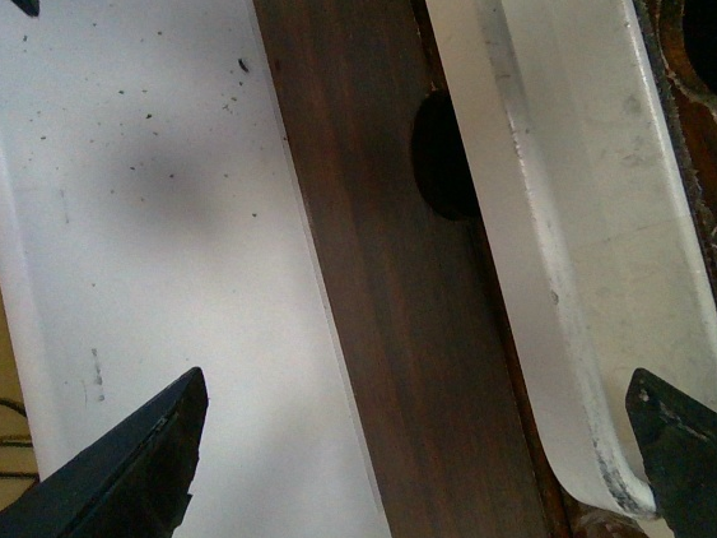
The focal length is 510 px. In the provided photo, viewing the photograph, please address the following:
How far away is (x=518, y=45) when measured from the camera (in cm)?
9.5

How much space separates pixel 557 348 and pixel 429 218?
80 millimetres

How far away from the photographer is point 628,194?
10.2 cm

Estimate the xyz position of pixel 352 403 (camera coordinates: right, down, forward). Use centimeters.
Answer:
(-0.3, 6.6, 25.0)

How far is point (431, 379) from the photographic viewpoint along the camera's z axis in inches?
7.13

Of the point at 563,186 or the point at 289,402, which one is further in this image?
the point at 289,402

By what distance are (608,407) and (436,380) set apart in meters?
0.09

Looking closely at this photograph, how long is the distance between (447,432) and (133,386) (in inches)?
5.00

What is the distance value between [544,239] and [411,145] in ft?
0.27

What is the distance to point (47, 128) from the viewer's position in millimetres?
209

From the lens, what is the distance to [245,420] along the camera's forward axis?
226mm

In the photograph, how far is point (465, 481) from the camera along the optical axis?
0.575 ft

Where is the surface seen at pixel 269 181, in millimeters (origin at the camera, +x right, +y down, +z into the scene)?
(-44, -43, 251)

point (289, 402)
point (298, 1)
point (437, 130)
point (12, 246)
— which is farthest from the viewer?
point (289, 402)

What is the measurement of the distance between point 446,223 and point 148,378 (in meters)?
0.14

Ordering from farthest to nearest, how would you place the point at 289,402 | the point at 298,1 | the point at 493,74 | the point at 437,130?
the point at 289,402 > the point at 298,1 > the point at 437,130 > the point at 493,74

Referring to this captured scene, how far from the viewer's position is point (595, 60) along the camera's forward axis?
101mm

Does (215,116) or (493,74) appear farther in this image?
(215,116)

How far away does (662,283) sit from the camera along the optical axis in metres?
0.10

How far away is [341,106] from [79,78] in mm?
117

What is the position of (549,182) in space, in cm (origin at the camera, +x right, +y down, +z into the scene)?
(3.6, -1.6, 9.4)

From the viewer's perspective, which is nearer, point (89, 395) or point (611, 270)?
point (611, 270)

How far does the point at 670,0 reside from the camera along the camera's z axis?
99mm
